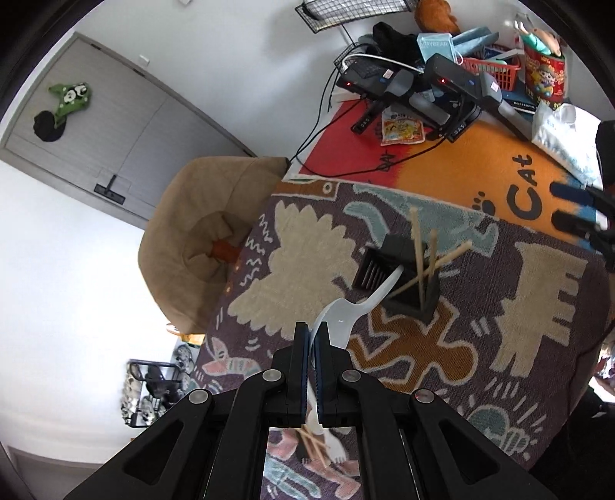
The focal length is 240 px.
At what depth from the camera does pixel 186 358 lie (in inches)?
62.93

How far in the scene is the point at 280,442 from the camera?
1.061 feet

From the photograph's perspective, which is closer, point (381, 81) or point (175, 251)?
point (381, 81)

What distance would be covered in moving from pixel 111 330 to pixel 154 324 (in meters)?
0.370

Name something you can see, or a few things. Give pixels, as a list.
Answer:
- black slotted holder (407, 277)
- white plastic spoon (346, 312)

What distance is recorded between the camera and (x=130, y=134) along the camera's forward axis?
0.944 m

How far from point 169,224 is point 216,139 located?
3.996ft

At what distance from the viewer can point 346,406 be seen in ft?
0.224

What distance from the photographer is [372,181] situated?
38.6 centimetres

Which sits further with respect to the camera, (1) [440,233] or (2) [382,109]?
(2) [382,109]

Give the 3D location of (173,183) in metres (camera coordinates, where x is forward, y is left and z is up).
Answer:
(0.524, 0.361, 0.222)

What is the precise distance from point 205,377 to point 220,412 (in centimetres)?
49.6

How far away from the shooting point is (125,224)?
1.138 m

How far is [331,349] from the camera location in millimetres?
101

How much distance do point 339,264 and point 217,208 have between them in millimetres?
375

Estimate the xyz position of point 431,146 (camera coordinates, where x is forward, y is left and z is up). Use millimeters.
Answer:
(340, -217, 214)

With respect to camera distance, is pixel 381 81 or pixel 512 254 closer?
pixel 512 254

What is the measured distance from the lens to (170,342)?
1.645m
